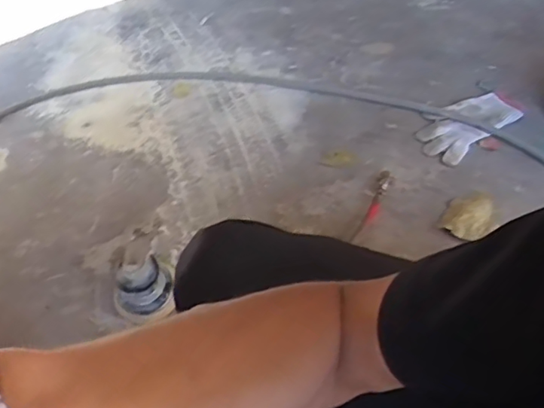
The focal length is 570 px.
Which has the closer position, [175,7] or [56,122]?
[56,122]

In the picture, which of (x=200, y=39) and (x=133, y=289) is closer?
(x=133, y=289)

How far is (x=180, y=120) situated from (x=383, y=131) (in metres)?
0.433

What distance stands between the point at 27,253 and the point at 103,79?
47.1 centimetres

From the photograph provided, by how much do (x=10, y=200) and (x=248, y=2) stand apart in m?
0.757

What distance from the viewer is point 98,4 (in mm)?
1660

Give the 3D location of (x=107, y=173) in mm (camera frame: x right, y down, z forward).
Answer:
(-332, -62, 1149)

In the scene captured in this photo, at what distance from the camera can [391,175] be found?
1.065 m

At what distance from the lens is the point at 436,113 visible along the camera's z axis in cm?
115.9

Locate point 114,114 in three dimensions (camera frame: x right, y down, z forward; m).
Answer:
(-0.338, -0.194, 1.224)

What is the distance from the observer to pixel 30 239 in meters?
1.071

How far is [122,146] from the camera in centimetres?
119.2

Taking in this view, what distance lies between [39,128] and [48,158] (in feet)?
0.362

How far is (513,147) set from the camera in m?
1.068

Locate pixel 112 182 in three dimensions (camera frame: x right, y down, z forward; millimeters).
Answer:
(-317, -43, 1134)

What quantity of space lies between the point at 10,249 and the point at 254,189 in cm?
46.9

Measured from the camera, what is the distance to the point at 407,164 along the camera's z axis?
106.7cm

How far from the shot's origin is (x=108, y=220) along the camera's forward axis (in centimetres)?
107.6

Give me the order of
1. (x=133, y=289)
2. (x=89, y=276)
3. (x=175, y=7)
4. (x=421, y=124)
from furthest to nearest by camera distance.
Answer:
(x=175, y=7), (x=421, y=124), (x=89, y=276), (x=133, y=289)

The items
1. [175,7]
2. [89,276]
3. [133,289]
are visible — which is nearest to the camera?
[133,289]

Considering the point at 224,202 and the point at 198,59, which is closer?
the point at 224,202

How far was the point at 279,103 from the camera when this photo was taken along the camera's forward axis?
1238 millimetres

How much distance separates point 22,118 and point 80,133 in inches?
6.18
